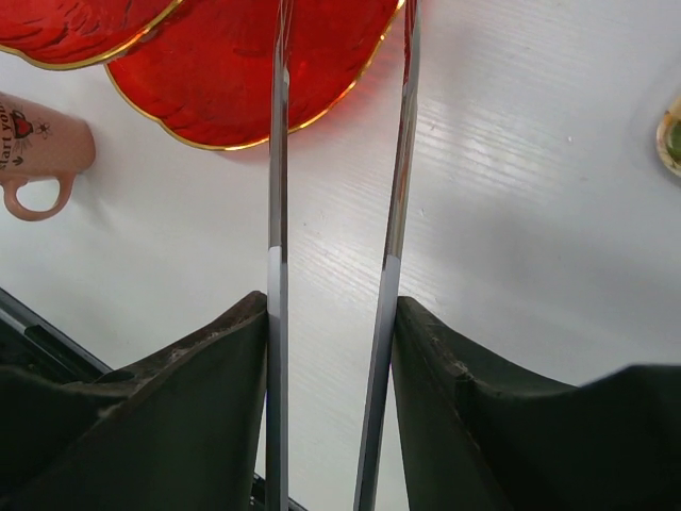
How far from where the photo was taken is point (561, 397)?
0.042 m

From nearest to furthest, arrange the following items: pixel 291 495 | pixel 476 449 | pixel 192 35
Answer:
pixel 476 449
pixel 192 35
pixel 291 495

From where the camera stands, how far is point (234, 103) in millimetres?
284

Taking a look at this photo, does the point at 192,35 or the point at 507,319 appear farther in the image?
the point at 192,35

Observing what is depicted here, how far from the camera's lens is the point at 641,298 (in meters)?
0.229

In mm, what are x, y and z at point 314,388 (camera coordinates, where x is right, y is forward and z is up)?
(-17, 309, -101)

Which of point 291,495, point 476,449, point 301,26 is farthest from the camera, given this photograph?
point 291,495

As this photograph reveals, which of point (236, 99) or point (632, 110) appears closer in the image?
point (632, 110)

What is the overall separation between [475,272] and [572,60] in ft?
0.426

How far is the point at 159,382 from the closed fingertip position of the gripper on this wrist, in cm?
8.5

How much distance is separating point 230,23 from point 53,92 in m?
0.193

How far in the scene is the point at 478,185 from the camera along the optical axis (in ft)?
0.829

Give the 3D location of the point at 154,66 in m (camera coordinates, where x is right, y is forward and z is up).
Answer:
(-0.132, 0.300, 0.134)

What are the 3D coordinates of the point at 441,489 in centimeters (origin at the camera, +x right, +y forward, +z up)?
(2.0, 8.0, -4.5)

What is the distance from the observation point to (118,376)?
2.93 inches

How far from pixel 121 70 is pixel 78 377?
27.9 cm

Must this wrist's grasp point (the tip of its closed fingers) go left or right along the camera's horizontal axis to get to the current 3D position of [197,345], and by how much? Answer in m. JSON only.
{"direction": "left", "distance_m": 0.029}

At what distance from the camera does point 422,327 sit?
0.108 metres

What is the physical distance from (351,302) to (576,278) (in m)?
0.139

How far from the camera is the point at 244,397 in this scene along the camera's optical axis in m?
0.104

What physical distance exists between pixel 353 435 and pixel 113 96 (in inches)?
13.06

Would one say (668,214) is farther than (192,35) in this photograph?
No

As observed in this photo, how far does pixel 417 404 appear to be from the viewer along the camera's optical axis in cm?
10.0

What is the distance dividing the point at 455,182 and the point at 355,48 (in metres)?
0.100

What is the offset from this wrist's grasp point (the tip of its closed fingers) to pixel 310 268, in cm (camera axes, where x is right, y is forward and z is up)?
(-1.7, 15.0, 0.7)

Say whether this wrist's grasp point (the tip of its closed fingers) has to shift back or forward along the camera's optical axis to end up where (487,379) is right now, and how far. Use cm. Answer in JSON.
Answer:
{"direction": "back", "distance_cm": 7.6}

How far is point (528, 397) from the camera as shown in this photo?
1.73 inches
